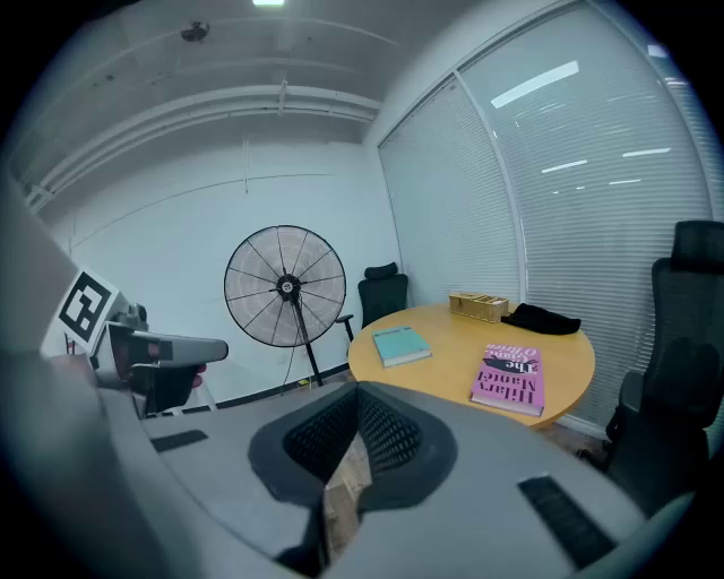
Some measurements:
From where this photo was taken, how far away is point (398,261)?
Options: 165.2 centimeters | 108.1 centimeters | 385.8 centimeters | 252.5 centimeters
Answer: 165.2 centimeters
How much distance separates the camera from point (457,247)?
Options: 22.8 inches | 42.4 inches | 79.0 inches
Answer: 42.4 inches
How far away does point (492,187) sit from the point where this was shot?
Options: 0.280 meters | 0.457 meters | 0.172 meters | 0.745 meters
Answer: 0.745 meters
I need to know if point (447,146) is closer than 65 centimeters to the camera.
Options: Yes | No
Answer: No
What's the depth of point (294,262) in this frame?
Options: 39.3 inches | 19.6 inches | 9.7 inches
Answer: 39.3 inches
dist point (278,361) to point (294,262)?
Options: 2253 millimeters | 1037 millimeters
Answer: 1037 millimeters
